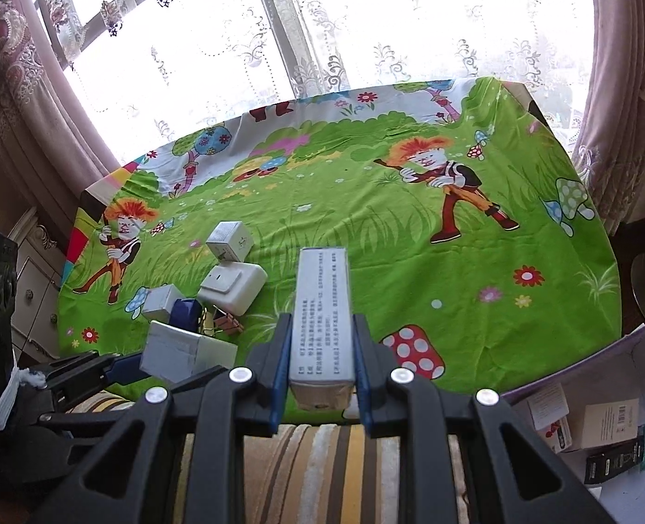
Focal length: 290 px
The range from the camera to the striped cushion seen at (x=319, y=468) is 13.7 cm.
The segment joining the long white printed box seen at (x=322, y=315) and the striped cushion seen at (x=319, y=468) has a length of 10.6 cm.
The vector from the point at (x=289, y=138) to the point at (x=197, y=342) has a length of 53.2 cm.
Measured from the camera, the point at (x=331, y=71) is 55.9 cm away.
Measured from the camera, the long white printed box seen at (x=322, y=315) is 11.0 cm away.
